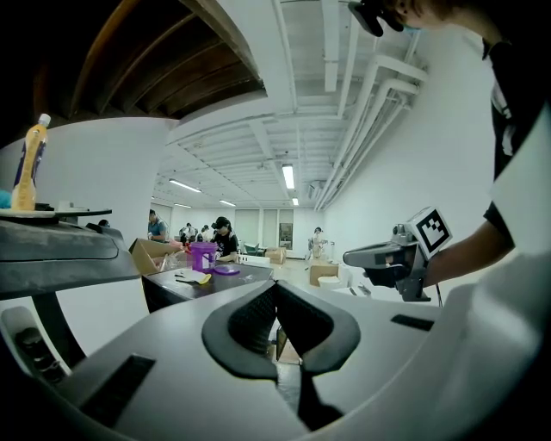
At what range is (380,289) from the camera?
4.207ft

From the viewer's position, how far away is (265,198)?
5.181 m

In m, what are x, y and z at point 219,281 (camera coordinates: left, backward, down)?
(0.273, -0.585, 0.310)

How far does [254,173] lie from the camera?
10.881ft

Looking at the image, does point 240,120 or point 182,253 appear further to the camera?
point 240,120

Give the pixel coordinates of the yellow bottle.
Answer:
[27,164]

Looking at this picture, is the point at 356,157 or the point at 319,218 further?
the point at 319,218

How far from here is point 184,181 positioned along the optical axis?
12.100 ft

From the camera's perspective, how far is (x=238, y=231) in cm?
534.0

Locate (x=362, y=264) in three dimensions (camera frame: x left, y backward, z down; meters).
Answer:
(-0.153, -0.192, 0.079)

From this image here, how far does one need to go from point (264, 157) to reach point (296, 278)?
3.322 m

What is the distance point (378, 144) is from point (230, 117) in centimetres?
196.7

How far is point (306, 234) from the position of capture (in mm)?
5031

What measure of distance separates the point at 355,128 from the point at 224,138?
1.965m

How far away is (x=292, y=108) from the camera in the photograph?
1.119 meters

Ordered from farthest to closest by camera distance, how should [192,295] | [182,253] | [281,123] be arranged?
1. [281,123]
2. [182,253]
3. [192,295]

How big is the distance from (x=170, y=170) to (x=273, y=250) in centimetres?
441.6

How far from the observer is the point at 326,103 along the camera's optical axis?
3.770 ft
